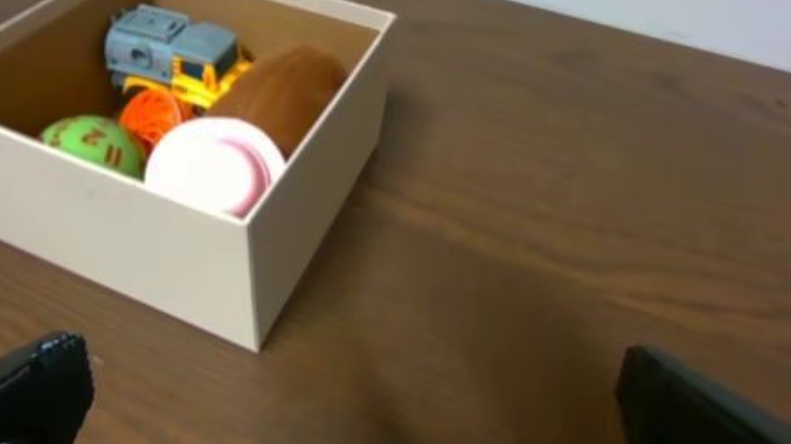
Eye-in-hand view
**Question:** State the distance between the gripper fingertips and the brown plush toy. I need it in millimeters. Just the number.
**Answer:** 228

